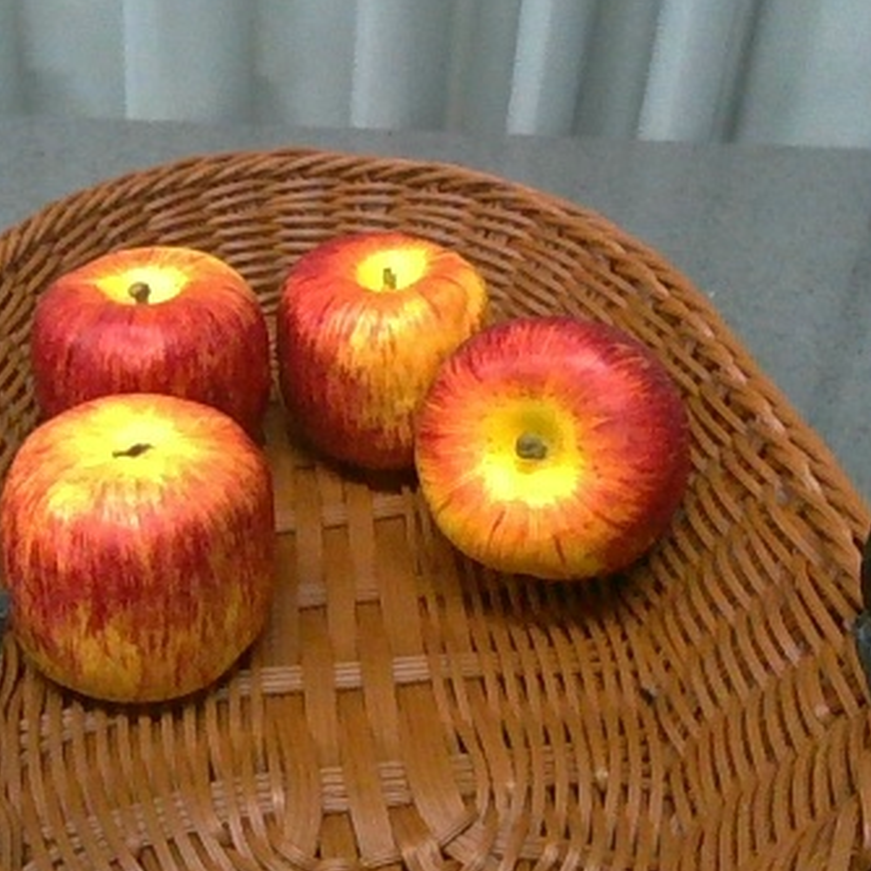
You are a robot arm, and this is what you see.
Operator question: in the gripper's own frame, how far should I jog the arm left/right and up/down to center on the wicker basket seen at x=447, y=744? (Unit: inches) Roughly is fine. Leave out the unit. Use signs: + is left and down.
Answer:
-1, 6
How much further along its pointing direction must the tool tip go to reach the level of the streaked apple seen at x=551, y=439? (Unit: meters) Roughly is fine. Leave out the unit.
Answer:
0.13
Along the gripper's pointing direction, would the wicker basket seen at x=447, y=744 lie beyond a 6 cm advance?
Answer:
Yes.
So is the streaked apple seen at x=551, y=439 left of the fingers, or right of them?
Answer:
right
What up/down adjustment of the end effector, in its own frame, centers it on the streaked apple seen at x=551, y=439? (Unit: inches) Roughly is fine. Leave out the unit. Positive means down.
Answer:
3
